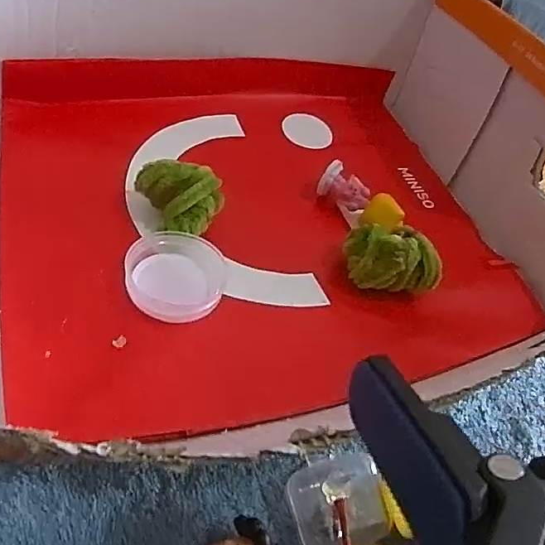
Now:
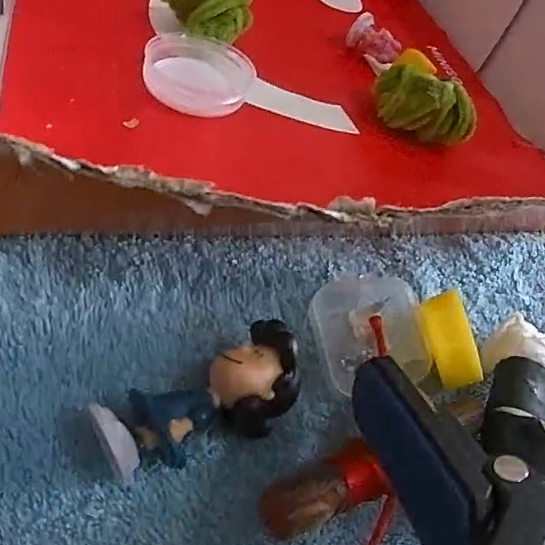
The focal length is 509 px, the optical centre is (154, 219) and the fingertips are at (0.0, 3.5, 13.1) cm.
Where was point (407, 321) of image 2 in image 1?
[370, 493]
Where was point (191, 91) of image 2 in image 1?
[171, 299]
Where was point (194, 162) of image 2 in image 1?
[179, 381]
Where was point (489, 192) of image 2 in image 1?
[458, 345]
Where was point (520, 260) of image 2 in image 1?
[488, 390]
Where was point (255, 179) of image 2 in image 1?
[233, 392]
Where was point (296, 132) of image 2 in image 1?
[270, 319]
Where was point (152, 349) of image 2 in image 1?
[155, 541]
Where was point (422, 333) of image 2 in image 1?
[382, 500]
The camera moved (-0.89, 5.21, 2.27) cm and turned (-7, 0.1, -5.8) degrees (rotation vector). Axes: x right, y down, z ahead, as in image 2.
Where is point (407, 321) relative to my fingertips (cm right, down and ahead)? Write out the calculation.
Match in image 1: (370, 493)
Lens distortion: too large to triangulate
Depth ≈ 12.8 cm
Right of the camera ≈ 7.1 cm
Down from the camera ≈ 2.9 cm
From the fingertips = (right, down, depth) - fingertips = (7.1, 2.9, 12.8) - (0.0, 3.5, 13.1) = (7.1, -0.6, -0.3) cm
Between the fingers? no
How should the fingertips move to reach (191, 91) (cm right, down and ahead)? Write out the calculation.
Match in image 1: (171, 299)
Lens distortion: small
Without the rotation = (171, 299) rotated by (7, -0.1, 5.8) degrees = (165, 238)
Shift in y = 238 - 91 = 147 px
Pixels from centre = 238 - 219 = 19 px
Depth = (focal length × move down - pixels from centre × move ahead) / shift = (509 × 5.21 - 19 × 2.27) / 147 = (2651.89 - 43.13) / 147 = 2608.76 / 147 = 17.7 cm
Right of the camera = (x - centre x) × depth / focal length = (191 - 154) × 17.7 / 509 = 1.3 cm
Down from the camera = (y - centre y) × depth / focal length = (91 - 219) × 17.7 / 509 = -4.5 cm
From the fingertips = (right, down, depth) - fingertips = (1.3, -4.5, 17.7) - (0.0, 3.5, 13.1) = (1.3, -8.0, 4.6) cm
Between the fingers? no
